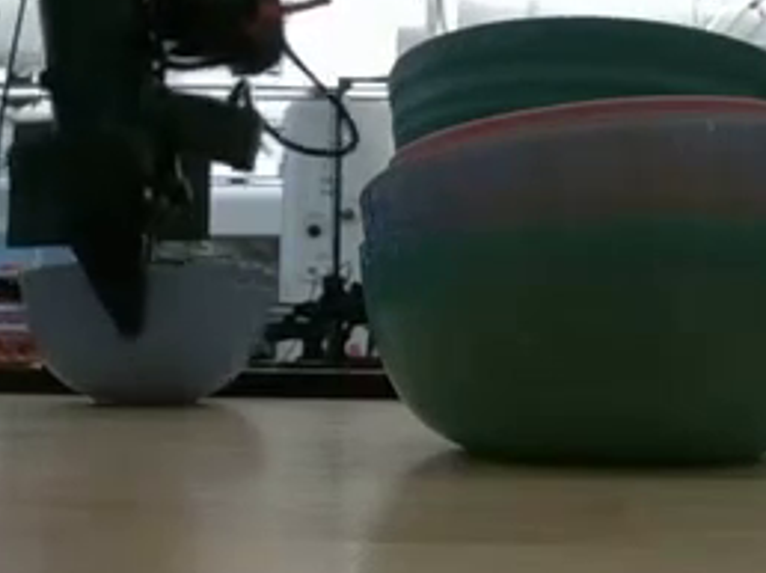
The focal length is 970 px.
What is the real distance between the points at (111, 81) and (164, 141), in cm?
4.1
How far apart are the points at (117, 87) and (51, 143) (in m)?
0.081
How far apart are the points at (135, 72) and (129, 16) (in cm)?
3.3
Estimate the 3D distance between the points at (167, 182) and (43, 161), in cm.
15.2
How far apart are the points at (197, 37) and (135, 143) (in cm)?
12.4
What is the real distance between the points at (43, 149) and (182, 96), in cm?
9.7
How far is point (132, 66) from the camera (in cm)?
52.1
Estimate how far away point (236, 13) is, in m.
0.560
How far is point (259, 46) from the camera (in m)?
0.579
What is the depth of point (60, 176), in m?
0.445
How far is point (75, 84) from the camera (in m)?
0.513
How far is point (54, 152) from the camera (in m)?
0.445
